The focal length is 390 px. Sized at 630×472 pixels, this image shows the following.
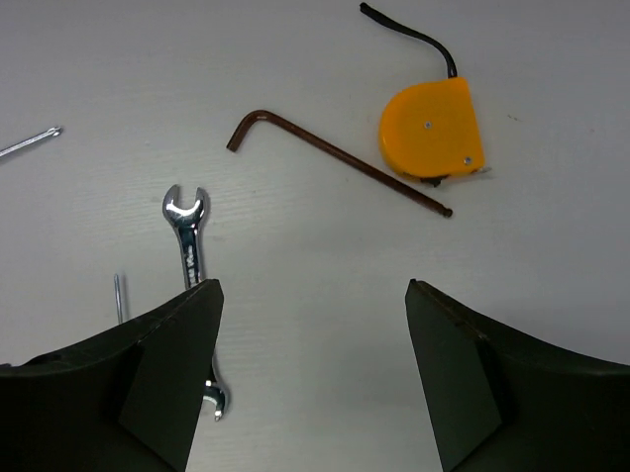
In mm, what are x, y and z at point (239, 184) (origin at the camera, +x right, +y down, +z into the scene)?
(-49, -33, 253)

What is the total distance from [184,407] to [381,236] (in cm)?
16.2

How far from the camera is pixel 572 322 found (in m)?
0.229

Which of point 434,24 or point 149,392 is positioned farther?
point 434,24

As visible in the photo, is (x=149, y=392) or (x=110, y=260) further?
(x=110, y=260)

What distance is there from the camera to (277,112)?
25.4cm

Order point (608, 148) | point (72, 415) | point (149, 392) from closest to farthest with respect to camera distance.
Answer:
point (72, 415) < point (149, 392) < point (608, 148)

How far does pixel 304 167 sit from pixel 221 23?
11.7cm

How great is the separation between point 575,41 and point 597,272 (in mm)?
143

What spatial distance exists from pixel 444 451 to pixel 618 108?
239 mm

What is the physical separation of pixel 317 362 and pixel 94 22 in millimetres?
280

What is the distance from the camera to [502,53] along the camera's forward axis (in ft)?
0.800

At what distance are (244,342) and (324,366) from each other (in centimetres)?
5.2

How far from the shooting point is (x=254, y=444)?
0.792ft

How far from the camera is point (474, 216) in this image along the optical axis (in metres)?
0.239

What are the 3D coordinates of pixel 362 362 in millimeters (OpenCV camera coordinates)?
(29, 77, 239)

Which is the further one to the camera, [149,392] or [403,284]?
[403,284]

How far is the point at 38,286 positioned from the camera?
0.261m

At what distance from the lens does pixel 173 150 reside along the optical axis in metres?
0.259

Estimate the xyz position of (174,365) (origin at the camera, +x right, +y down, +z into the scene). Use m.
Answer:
(-0.037, 0.034, 0.103)

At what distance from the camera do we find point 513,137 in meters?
0.240

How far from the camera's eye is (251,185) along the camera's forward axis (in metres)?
0.253

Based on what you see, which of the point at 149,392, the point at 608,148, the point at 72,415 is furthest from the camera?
the point at 608,148
